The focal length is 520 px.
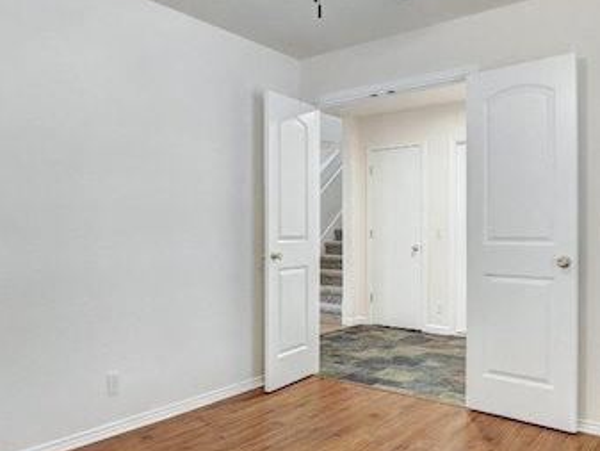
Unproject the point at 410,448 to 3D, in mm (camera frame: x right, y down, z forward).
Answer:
(572, 1179, 2731)

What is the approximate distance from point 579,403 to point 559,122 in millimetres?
1612

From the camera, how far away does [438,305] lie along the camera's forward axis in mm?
5933

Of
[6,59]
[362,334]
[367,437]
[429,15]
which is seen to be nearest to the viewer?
[6,59]

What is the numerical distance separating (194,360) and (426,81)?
8.04 ft

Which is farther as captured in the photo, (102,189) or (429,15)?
(429,15)

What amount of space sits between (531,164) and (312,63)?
6.28ft

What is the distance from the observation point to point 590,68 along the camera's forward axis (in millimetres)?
3128

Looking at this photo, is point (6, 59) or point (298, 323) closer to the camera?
point (6, 59)

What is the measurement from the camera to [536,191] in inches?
125

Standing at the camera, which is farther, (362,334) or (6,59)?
(362,334)

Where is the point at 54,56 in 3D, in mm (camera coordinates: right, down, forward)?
(-1282, -874, 2613)

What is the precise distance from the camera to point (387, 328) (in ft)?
20.0

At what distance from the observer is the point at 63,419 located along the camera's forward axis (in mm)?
2578

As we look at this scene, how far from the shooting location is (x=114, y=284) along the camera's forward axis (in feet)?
9.35

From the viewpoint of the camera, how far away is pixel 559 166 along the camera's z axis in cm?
308

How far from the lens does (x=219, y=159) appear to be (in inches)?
139

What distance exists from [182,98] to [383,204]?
11.7 ft

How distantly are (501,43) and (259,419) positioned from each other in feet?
9.08

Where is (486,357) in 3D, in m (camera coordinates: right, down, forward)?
(1.15, 0.83, 3.31)

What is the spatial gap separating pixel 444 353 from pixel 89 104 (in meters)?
3.75

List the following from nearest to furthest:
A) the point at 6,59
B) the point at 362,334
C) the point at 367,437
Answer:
the point at 6,59
the point at 367,437
the point at 362,334

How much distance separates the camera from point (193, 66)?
3.37m
